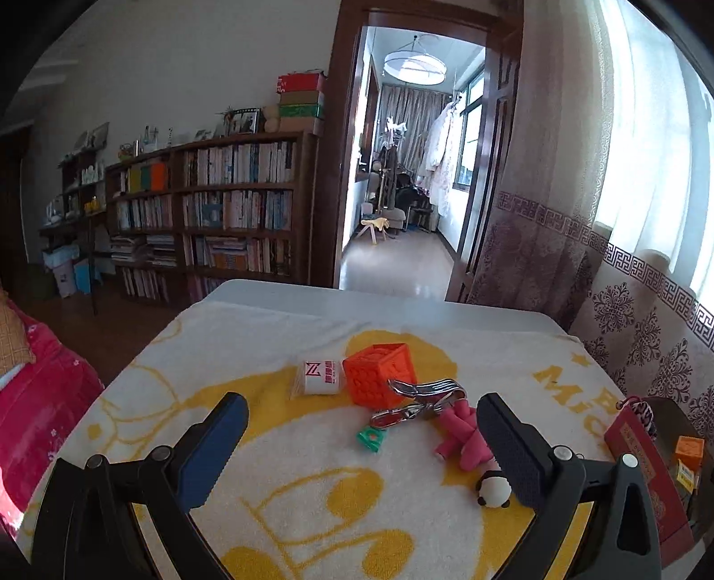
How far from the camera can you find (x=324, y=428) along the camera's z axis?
0.246m

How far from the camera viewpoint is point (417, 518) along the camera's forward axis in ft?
0.525

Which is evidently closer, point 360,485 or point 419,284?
point 360,485

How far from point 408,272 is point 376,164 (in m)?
1.984

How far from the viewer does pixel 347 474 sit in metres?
0.199

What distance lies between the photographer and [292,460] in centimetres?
20.6

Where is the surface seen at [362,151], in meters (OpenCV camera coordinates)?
(0.062, -1.875, 3.406)

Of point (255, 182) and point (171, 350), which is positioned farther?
point (255, 182)

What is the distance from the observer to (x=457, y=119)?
2.618 metres

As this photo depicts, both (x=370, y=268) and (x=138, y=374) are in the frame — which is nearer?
(x=138, y=374)

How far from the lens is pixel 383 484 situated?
19.2 centimetres

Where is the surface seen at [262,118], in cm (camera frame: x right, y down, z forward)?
(-49.6, -91.9, 119.5)

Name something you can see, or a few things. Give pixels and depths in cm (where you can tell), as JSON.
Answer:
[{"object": "long dark-wood bookcase", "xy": [213, 208], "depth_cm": 136.0}, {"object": "pale wall", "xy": [178, 74]}, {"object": "round ceiling lamp", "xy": [416, 65]}, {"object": "open wooden doorway", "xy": [352, 147]}]

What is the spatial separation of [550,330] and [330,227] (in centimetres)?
124.2

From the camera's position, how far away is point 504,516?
0.499ft

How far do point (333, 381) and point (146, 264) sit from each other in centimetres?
188.9

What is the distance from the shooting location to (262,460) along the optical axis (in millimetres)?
200

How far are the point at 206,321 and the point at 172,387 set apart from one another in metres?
0.153
